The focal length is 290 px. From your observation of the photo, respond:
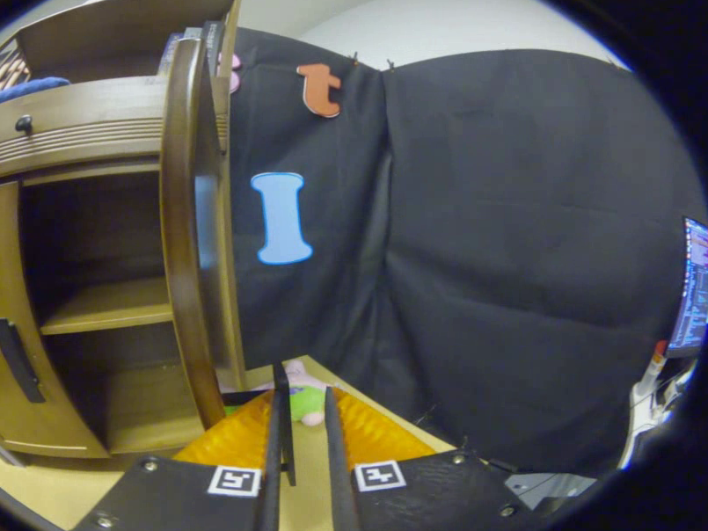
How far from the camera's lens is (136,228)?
1.493 ft

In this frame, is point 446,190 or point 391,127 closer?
point 446,190

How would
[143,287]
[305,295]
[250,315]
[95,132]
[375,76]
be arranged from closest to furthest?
[95,132], [143,287], [250,315], [305,295], [375,76]

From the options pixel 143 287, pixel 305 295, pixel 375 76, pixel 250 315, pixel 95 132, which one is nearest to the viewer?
pixel 95 132

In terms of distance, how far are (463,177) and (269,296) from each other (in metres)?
0.74

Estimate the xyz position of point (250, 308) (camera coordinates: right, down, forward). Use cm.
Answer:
(-29.3, 13.9, 74.9)

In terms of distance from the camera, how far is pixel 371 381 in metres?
1.14

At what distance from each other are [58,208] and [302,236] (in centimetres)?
67.1

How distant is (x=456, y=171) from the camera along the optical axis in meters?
0.84

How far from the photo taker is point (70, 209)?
34.3 cm

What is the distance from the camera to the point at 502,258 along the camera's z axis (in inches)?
29.72

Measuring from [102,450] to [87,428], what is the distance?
0.205ft

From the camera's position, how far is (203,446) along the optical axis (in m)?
0.07

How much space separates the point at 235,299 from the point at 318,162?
63.6cm

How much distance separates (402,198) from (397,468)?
100.2 centimetres

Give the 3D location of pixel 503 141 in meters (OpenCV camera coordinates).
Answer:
(0.490, -0.431, 0.708)

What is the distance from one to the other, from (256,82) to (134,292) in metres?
0.77

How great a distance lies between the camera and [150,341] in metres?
0.52

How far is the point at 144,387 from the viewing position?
437 millimetres

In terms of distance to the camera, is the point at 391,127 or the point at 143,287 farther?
the point at 391,127

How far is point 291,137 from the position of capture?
75.8 centimetres

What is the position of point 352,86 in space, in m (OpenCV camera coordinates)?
(0.039, -0.787, 0.887)

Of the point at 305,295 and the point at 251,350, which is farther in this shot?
the point at 305,295
